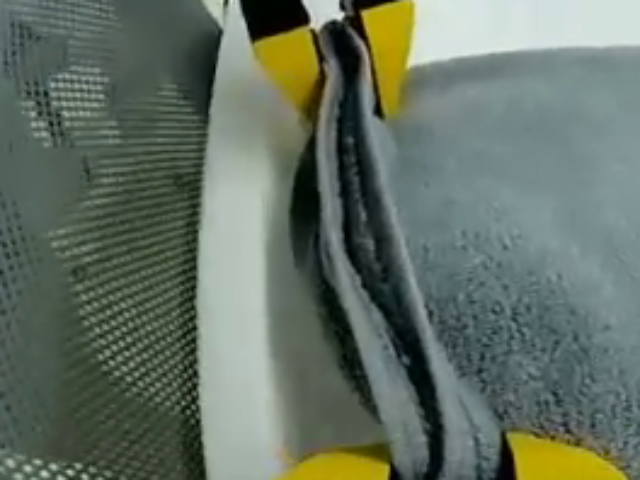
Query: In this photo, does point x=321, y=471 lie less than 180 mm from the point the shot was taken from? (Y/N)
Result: Y
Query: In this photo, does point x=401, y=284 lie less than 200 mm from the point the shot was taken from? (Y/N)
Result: Y
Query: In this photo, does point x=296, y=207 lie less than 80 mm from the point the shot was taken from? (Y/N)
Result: N
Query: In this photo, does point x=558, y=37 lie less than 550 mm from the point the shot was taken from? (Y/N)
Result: Y
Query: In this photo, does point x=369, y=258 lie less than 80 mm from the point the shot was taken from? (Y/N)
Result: N
